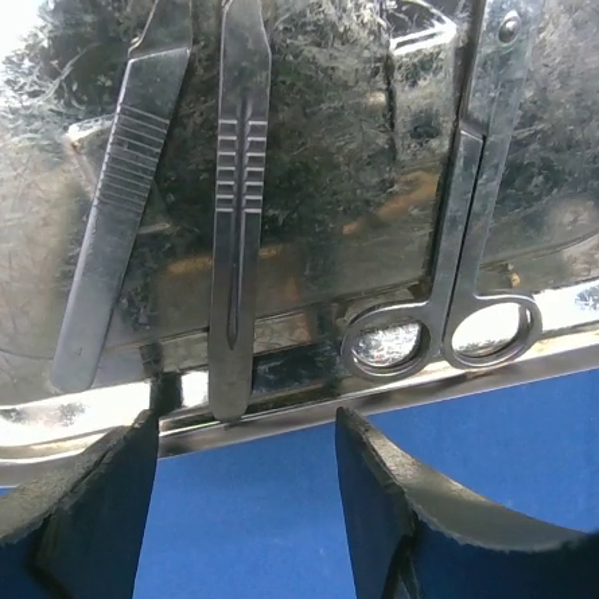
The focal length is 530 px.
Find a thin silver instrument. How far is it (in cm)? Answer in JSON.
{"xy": [158, 57], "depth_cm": 9.4}
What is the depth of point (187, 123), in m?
0.103
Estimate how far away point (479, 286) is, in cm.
13.7
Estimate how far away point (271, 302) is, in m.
0.133
